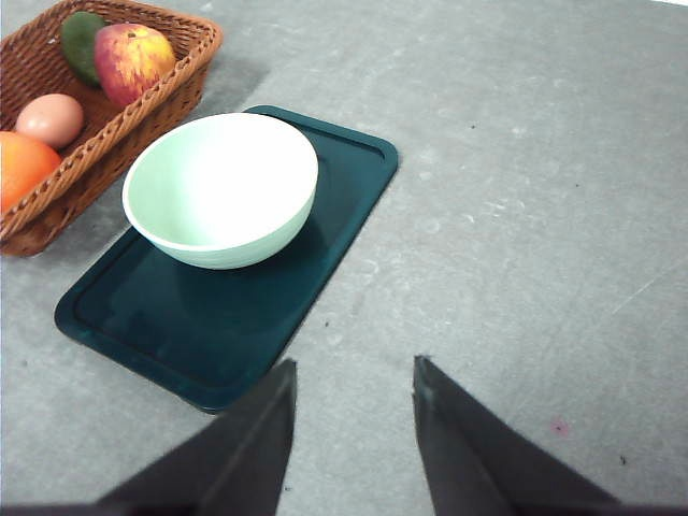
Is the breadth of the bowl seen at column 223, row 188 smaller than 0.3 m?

yes

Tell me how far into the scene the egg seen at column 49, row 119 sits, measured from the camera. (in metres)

0.413 m, roughly.

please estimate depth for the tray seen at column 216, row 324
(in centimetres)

I'd say 33.9 cm.

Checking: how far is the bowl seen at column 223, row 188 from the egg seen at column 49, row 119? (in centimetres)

I get 16.7 cm.

